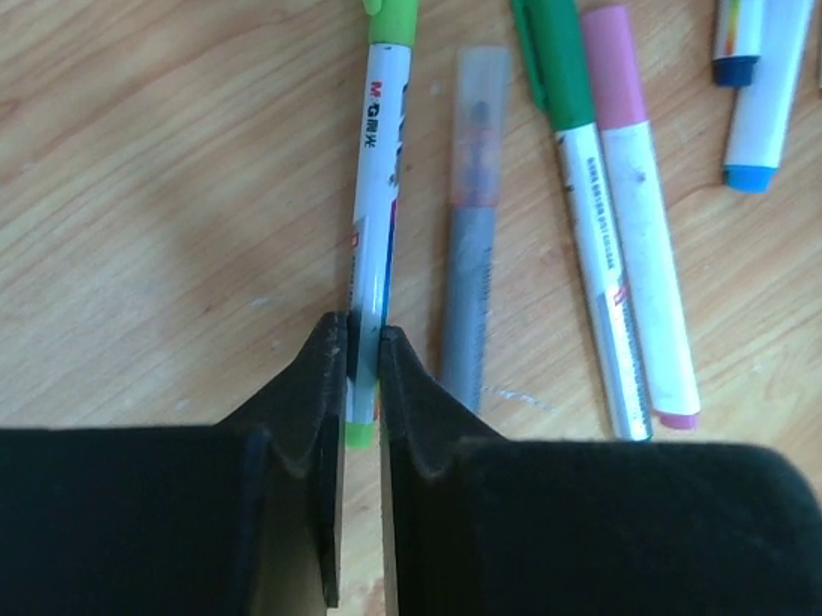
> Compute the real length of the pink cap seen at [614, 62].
Roughly 3 cm
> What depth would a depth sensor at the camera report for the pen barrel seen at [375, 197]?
Roughly 14 cm
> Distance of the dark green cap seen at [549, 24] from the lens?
Roughly 14 cm
